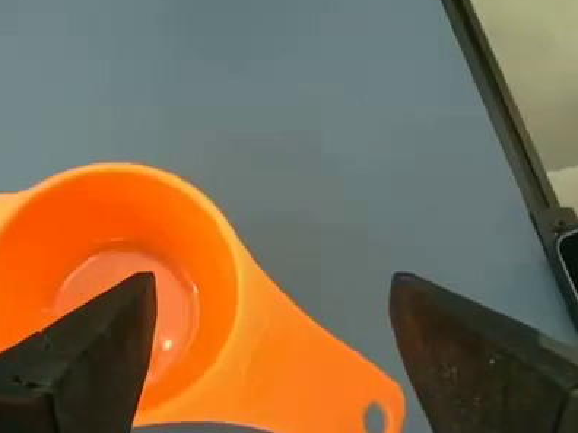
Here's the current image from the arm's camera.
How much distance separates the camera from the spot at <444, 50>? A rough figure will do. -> ~30 cm
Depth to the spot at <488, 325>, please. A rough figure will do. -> ~8 cm
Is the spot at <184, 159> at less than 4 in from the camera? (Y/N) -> N
